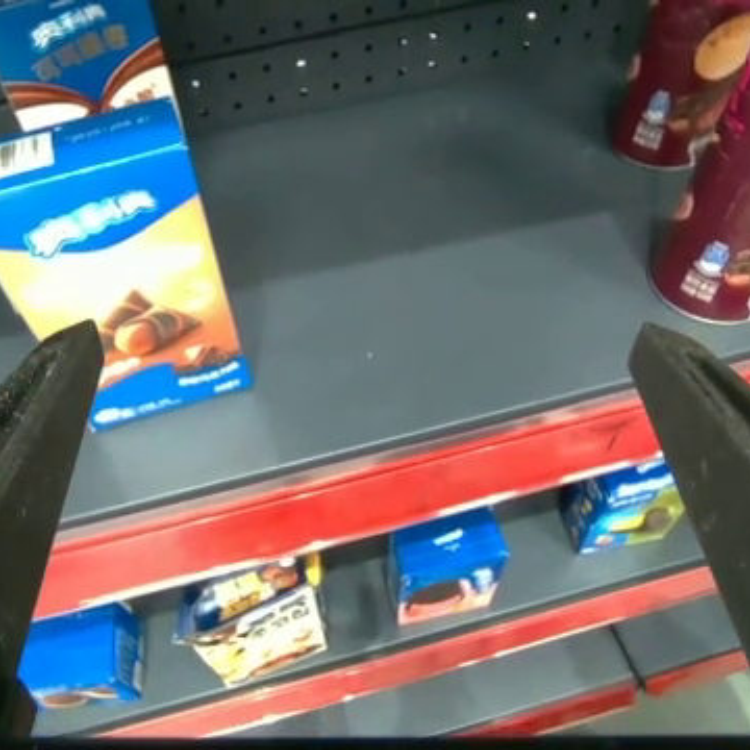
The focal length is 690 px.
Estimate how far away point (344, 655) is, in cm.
68.4
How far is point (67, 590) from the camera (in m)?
0.336
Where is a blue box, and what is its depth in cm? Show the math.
Position in the image: (448, 553)
Endpoints: (391, 577), (507, 552)
Size in pixels = √((507 − 391)² + (577 − 552)²) = 119 px
Real size ≈ 10.3 cm
Distance = focal length × real size ÷ size in pixels = 690 × 10.3 ÷ 119 = 59.7 cm
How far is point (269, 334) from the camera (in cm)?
38.8
